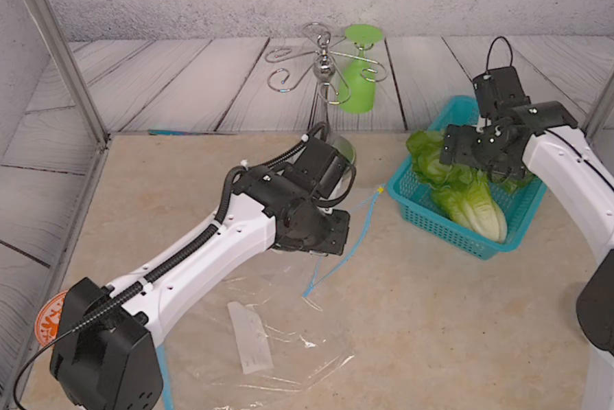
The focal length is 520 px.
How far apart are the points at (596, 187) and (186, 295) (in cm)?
45.2
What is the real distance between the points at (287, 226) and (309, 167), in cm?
9.1
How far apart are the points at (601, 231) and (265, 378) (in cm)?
57.9
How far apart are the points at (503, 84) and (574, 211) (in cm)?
22.0
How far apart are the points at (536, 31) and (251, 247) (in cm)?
82.6
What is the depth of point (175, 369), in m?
0.867
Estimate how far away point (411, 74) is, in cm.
115.5
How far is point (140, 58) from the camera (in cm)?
111.7
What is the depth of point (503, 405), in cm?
84.1
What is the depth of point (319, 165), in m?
0.649
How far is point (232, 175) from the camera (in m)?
0.598
